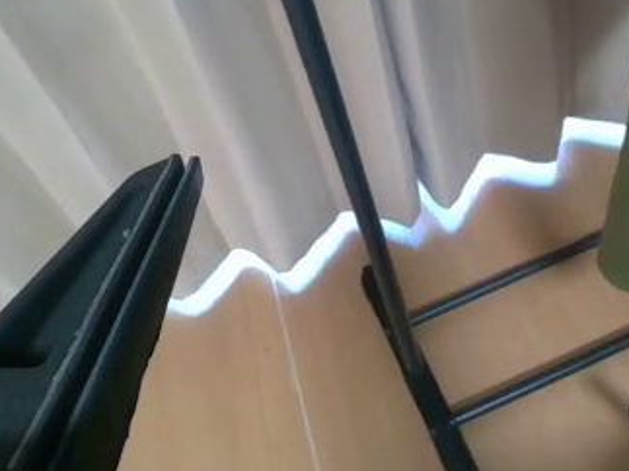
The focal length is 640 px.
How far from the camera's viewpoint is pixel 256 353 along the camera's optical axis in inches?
38.08

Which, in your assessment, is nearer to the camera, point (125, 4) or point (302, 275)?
point (125, 4)

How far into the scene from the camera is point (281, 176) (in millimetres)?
870

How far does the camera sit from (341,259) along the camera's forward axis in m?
1.013

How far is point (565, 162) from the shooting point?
99.7 cm

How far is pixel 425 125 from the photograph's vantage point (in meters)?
0.842

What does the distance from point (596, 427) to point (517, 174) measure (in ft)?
1.356

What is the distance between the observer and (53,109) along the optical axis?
27.25 inches

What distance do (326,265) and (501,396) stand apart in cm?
33.8

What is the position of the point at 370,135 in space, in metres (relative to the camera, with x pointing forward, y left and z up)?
(0.852, -0.078, 0.136)

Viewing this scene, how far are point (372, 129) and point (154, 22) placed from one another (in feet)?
1.029

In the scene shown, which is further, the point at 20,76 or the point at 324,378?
the point at 324,378

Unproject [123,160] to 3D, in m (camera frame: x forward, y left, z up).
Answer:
(0.791, 0.227, 0.092)

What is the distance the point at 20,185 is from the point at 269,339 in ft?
1.312

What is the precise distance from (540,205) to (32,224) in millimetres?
722

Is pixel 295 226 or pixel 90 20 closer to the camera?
pixel 90 20

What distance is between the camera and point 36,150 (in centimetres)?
73.6

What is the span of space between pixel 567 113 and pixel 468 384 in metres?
0.425

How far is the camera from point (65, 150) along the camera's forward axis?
0.741 m

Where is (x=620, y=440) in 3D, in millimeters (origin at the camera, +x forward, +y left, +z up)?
(758, -377, -254)

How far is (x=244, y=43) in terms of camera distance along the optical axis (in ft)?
2.296
